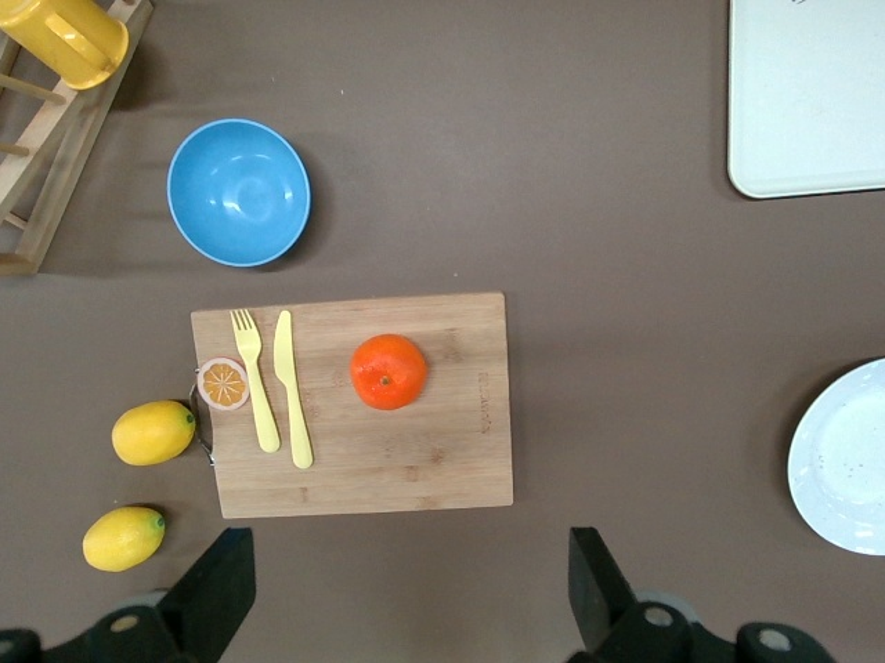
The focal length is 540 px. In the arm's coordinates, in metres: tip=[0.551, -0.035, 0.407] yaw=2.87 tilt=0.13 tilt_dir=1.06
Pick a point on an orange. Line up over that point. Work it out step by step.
Orange: at (389, 366)
Where the gripper would land: (449, 315)
Error right in the picture ≈ -0.056 m
Error up in the picture ≈ -0.040 m
Picture right, in the arm's axes = (cos(yaw), sin(yaw)) = (cos(2.87), sin(2.87)) = (-0.963, 0.268)
Picture up, in the arm's axes = (-sin(yaw), cos(yaw)) = (-0.268, -0.963)
Move = error right * picture right + error up * picture up = -0.056 * (-0.963, 0.268) + (-0.040) * (-0.268, -0.963) = (0.065, 0.024) m
Goal = tip + move = (0.551, -0.035) + (0.065, 0.024) = (0.616, -0.011) m
Distance to move = sqrt(0.065^2 + 0.024^2) = 0.069 m
Lined up already (within 0.02 m)? 0.069 >= 0.02, so no
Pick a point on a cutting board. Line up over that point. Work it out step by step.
Cutting board: at (434, 452)
Where the gripper would land: (449, 315)
Error right in the picture ≈ -0.018 m
Error up in the picture ≈ -0.151 m
Picture right, in the arm's axes = (cos(yaw), sin(yaw)) = (cos(2.87), sin(2.87)) = (-0.963, 0.268)
Picture up, in the arm's axes = (-sin(yaw), cos(yaw)) = (-0.268, -0.963)
Move = error right * picture right + error up * picture up = -0.018 * (-0.963, 0.268) + (-0.151) * (-0.268, -0.963) = (0.058, 0.141) m
Goal = tip + move = (0.551, -0.035) + (0.058, 0.141) = (0.609, 0.106) m
Distance to move = sqrt(0.058^2 + 0.141^2) = 0.152 m
Lined up already (within 0.02 m)? 0.152 >= 0.02, so no
